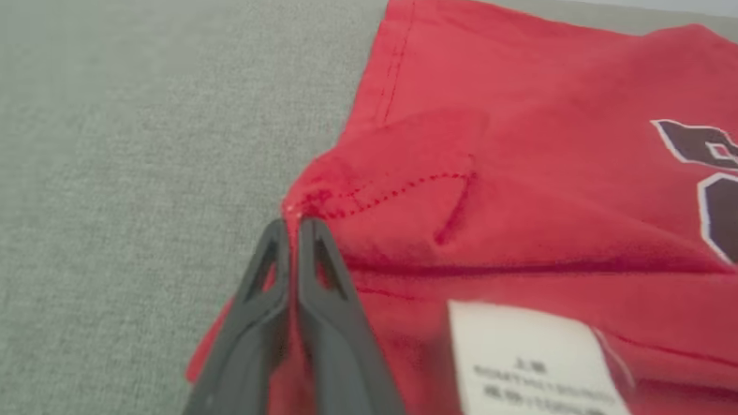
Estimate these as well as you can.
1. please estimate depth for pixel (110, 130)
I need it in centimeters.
19.2 cm
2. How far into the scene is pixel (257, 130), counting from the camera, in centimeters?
20.3 cm
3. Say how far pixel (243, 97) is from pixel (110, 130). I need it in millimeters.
65 mm
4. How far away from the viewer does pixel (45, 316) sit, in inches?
5.2 in
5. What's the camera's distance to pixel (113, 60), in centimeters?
23.1 cm
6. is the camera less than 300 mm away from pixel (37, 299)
Yes
